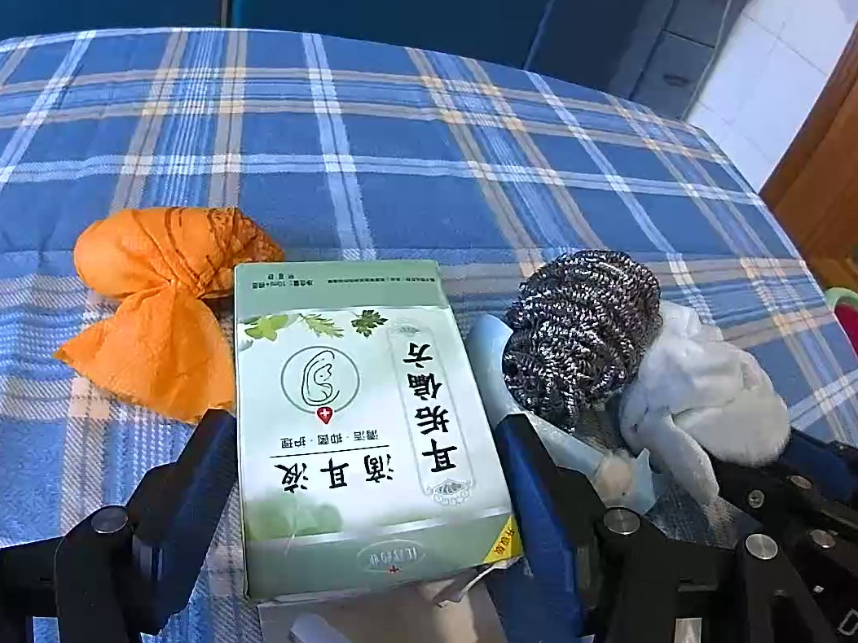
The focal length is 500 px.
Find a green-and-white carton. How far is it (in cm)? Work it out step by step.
Location: (358, 425)
Opposite edges: (238, 436), (485, 419)
Size in pixels = √((485 - 238)² + (436 - 419)²) = 248 px
Real size ≈ 5.5 cm
Depth = focal length · real size / size in pixels = 500 · 5.5 / 248 = 11.1 cm
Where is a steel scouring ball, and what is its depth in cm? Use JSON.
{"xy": [584, 335], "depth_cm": 12.4}
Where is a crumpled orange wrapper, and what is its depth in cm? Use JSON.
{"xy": [163, 304], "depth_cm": 12.4}
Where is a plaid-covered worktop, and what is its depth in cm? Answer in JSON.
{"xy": [383, 141], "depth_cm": 22.5}
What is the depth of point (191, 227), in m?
0.135
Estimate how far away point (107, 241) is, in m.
0.131
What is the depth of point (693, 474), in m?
0.100
